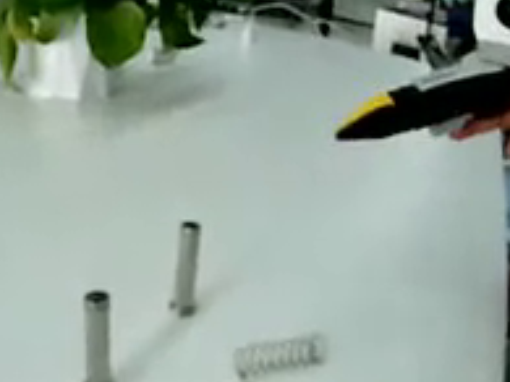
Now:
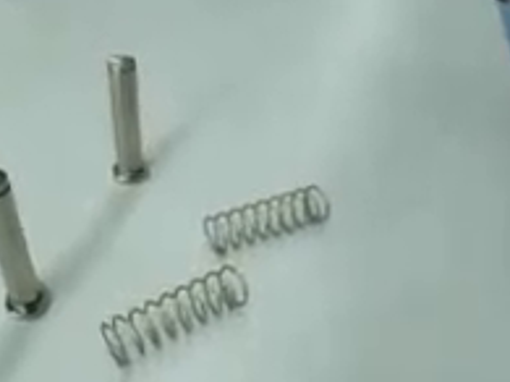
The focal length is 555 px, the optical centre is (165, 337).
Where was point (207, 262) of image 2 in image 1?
[233, 380]
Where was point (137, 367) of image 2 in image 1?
out of view
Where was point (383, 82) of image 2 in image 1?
[388, 258]
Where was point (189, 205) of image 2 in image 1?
[224, 338]
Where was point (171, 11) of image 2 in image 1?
[225, 177]
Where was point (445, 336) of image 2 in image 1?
out of view
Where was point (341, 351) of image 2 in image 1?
out of view
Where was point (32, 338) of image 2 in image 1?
out of view
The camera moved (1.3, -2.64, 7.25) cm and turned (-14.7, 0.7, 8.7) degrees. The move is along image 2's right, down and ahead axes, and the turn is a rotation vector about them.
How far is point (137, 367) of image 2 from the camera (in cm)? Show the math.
Match in image 1: out of view, so can't triangulate
Depth ~ 18.8 cm
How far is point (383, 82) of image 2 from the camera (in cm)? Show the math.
Match in image 1: (388, 258)
Lens distortion: too large to triangulate
Depth ~ 31.2 cm
